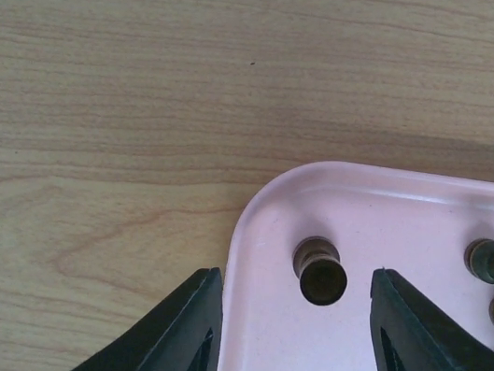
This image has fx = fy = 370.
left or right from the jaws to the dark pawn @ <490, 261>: right
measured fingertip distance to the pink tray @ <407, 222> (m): 0.057
